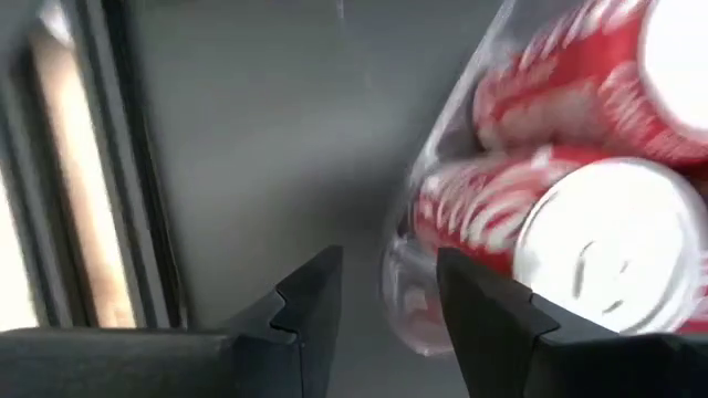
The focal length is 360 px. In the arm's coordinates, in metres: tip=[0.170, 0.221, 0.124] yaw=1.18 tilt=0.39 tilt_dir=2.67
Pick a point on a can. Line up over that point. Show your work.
Can: at (625, 38)
Spot straight below the gripper: (367, 240)
Error right in the picture ≈ 0.071 m
Error up in the picture ≈ 0.069 m
Picture right, in the arm's axes = (cos(yaw), sin(yaw)) = (cos(1.18), sin(1.18)) = (0.381, 0.925)
Picture up, in the arm's axes = (-sin(yaw), cos(yaw)) = (-0.925, 0.381)
Move = error right × picture right + error up × picture up = 0.071 × (0.381, 0.925) + 0.069 × (-0.925, 0.381) = (-0.037, 0.092) m
Target = tip + move = (0.170, 0.221) + (-0.037, 0.092) = (0.133, 0.313) m
Distance to move = √((-0.037)² + 0.092²) = 0.099 m
Already lined up (within 0.02 m)? 0.099 ≥ 0.02, so no
